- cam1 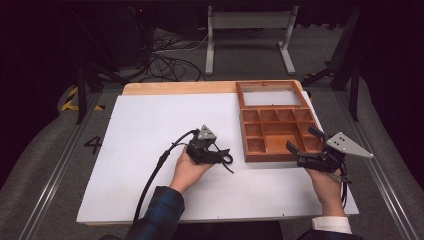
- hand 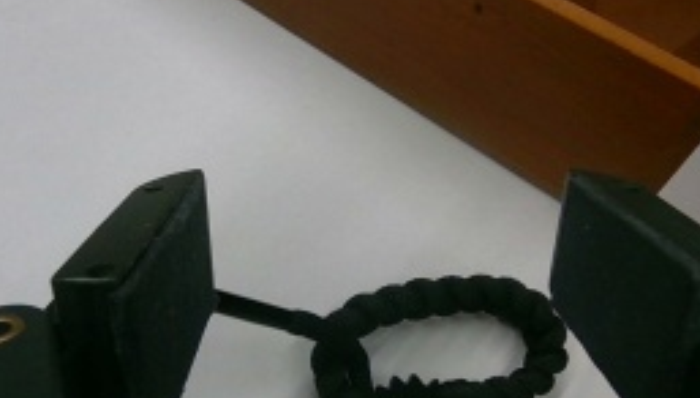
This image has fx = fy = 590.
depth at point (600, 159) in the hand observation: 15.8cm.
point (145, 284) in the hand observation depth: 7.4cm.
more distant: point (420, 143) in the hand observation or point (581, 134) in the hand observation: Point (420, 143) in the hand observation.
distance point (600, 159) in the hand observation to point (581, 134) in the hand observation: 0.8cm.
